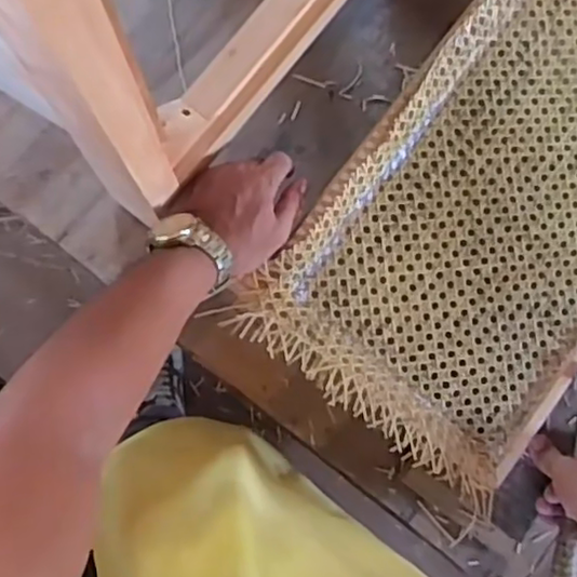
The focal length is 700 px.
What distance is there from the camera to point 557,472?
0.67 metres

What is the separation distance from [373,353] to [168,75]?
0.38 metres

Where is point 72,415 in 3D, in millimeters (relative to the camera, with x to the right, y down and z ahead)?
(-107, 63, 351)

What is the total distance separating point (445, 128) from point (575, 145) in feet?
0.46

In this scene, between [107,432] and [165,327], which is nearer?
[107,432]

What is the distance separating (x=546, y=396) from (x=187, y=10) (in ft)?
1.84

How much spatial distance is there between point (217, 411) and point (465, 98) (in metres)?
0.95

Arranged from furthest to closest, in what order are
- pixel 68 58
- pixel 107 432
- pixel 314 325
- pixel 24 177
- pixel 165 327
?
pixel 24 177, pixel 314 325, pixel 165 327, pixel 107 432, pixel 68 58

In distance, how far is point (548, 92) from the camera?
700 millimetres

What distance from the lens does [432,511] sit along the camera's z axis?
77.4cm

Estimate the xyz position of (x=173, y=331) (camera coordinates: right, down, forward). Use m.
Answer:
(-0.077, 0.029, 0.474)

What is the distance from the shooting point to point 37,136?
0.73 meters

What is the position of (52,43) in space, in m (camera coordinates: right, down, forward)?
(-0.110, -0.114, 0.330)

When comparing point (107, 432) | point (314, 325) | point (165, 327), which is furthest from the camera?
point (314, 325)

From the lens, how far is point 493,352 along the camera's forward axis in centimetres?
68.7

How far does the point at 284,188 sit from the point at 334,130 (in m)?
0.17

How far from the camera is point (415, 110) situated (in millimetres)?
656

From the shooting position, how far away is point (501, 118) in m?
0.69

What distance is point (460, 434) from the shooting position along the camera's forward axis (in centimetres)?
67.2

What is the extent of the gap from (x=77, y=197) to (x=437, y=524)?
52.4 cm

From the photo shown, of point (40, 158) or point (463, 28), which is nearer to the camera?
point (463, 28)

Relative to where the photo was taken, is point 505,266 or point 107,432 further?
point 505,266

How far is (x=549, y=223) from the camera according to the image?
0.70m
